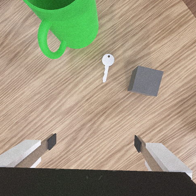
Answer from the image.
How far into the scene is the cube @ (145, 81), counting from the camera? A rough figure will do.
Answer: ~16 cm
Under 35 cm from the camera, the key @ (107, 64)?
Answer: yes
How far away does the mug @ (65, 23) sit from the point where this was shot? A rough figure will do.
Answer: ~13 cm
